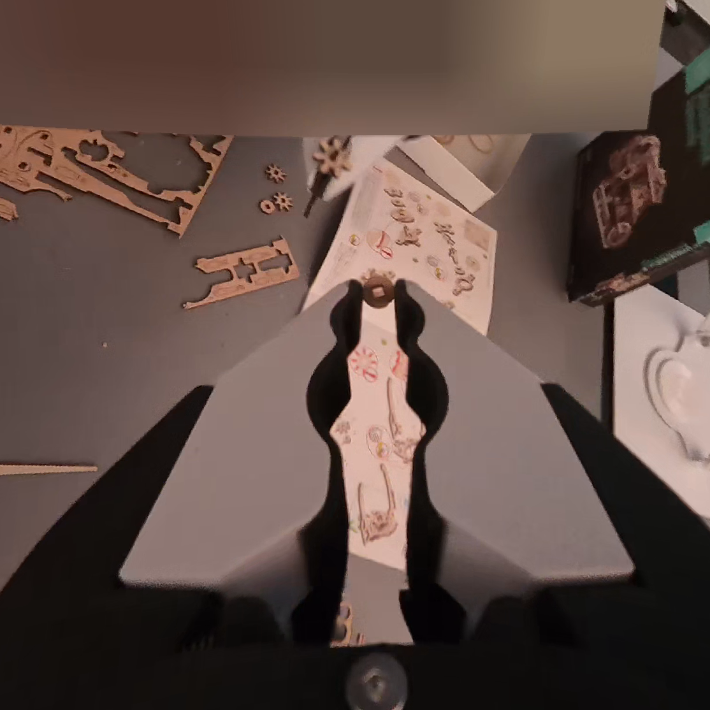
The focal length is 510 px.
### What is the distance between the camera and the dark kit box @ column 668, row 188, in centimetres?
40.3cm.

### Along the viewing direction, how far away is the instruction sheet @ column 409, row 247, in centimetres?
39.8cm.

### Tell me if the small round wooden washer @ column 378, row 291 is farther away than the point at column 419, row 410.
Yes.

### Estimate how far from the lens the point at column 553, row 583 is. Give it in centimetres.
6.3cm.

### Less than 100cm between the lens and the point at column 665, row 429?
Yes.

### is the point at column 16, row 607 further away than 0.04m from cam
Yes.

